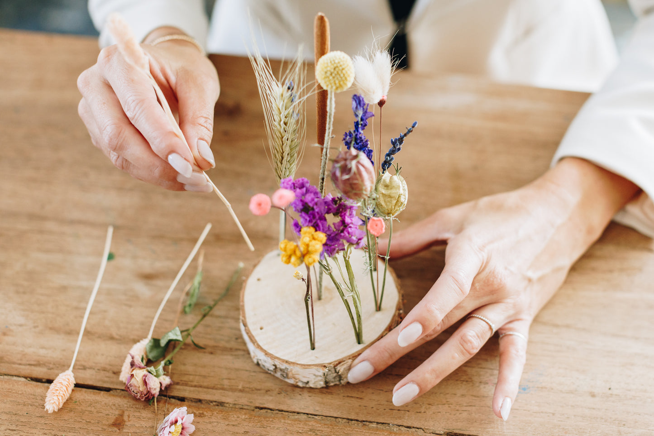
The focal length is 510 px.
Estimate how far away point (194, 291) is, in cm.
38.2
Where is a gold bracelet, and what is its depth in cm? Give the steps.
Location: (180, 38)
Endpoints: (150, 42), (203, 48)
Apparent size = √((203 − 150)² + (48 − 42)²) = 53 px
Physical size ≈ 4.9 cm
Distance = focal length × physical size ÷ apparent size = 510 × 4.9 ÷ 53 = 47.2 cm
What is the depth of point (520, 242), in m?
0.389
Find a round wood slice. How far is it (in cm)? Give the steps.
Location: (331, 314)
Endpoints: (241, 326), (400, 315)
Apparent size = √((400 − 241)² + (326 − 315)²) = 159 px
Physical size ≈ 10.8 cm
Distance = focal length × physical size ÷ apparent size = 510 × 10.8 ÷ 159 = 34.6 cm
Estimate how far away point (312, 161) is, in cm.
48.2
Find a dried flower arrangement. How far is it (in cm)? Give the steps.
Location: (351, 182)
Endpoints: (325, 20), (325, 384)
Apparent size = 384 − 20 = 364 px
Physical size ≈ 18.8 cm
Distance = focal length × physical size ÷ apparent size = 510 × 18.8 ÷ 364 = 26.3 cm
